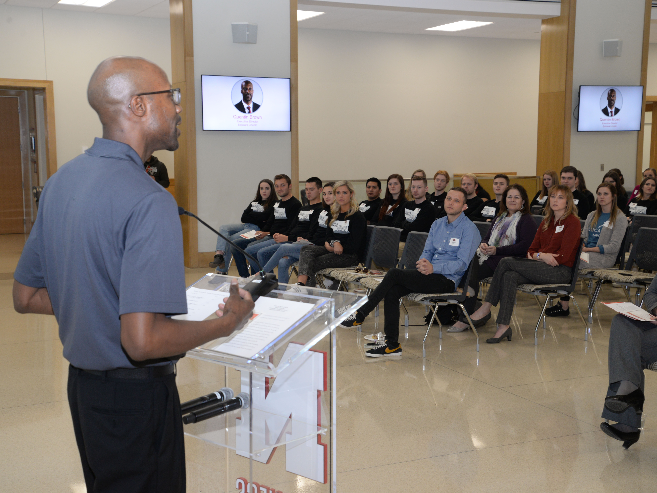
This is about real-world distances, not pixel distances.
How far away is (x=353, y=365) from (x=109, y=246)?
335 centimetres

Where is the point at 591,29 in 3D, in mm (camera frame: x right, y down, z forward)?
(3866, -3187, 9374)

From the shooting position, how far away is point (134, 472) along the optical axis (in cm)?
147

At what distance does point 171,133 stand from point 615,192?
217 inches

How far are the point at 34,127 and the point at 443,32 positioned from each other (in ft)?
26.5

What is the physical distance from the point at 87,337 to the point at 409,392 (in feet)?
9.35

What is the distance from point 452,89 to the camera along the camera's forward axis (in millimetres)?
13431

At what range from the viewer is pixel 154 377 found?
147 centimetres

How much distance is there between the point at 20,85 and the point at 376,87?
644 cm

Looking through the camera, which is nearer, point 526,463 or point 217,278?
point 217,278

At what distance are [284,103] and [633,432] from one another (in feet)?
20.9

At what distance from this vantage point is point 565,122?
9.47 m

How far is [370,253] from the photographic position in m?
6.18

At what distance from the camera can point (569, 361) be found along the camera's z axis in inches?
181

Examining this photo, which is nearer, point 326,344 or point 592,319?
point 326,344

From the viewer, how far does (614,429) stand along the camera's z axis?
3.09 m

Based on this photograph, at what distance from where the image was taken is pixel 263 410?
6.65ft

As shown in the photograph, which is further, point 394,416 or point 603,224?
point 603,224

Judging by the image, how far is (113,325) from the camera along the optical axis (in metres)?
1.39

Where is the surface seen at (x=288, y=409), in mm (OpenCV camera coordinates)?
(-125, 508, 2000)

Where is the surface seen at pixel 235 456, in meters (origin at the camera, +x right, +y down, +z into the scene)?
(-0.31, 0.69, 2.12)

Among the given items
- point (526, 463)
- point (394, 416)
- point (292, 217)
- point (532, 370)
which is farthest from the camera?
point (292, 217)

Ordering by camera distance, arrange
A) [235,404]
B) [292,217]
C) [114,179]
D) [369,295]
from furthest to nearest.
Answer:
[292,217] → [369,295] → [235,404] → [114,179]
